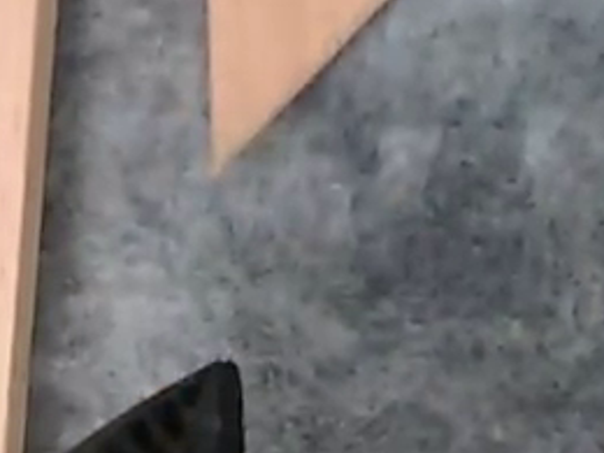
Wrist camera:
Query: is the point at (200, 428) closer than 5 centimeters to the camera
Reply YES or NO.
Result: NO
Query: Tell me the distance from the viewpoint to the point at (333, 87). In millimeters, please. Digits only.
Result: 130
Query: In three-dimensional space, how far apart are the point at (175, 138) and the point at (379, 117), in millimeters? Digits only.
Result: 26
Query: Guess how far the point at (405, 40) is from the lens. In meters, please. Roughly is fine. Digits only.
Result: 0.13
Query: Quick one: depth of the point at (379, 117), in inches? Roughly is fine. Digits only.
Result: 5
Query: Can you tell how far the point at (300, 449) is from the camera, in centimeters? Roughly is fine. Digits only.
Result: 13
